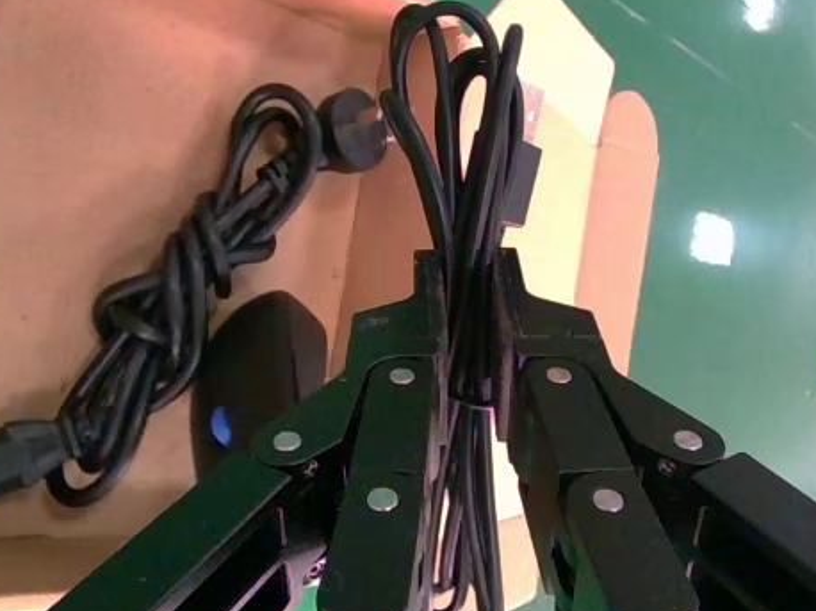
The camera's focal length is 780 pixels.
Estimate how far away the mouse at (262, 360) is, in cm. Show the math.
Physical span ≈ 6.5 cm
Edges: (191, 424), (314, 316)
Apparent span = √((314 − 191)² + (424 − 316)²) = 164 px
Depth = focal length × physical span / apparent span = 780 × 6.5 / 164 = 30.9 cm
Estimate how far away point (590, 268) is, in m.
0.47
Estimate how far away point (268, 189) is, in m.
0.32
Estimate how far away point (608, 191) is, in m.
0.47
